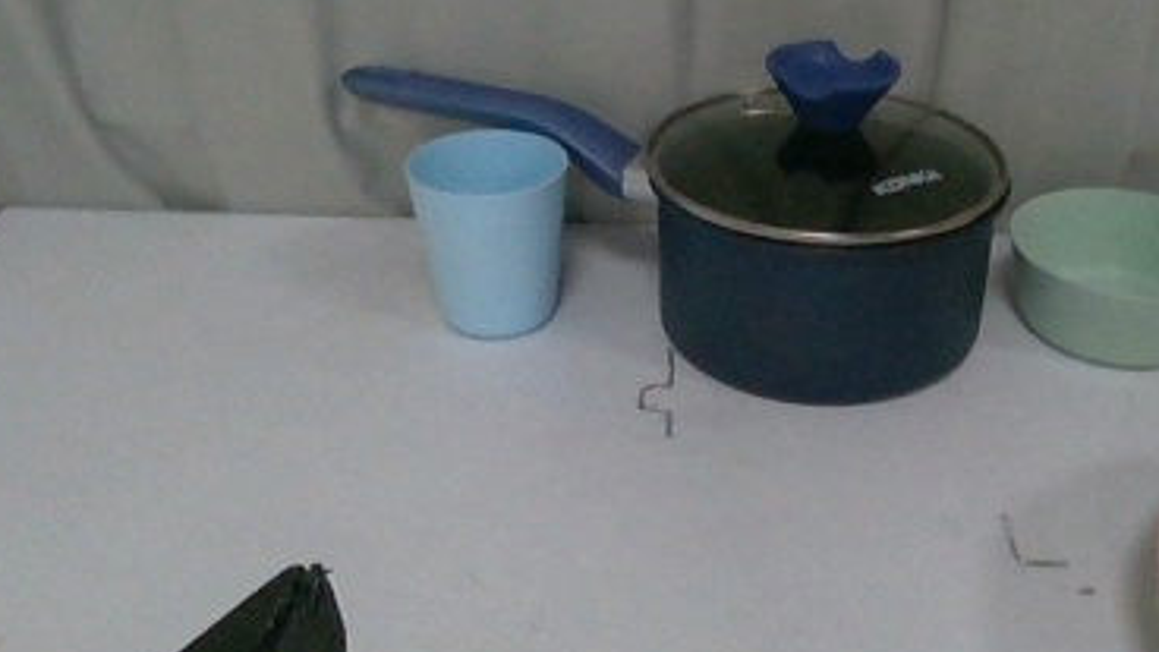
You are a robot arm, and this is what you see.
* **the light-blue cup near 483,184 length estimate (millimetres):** 103
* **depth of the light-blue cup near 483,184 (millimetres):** 630
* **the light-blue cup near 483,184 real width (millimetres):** 65
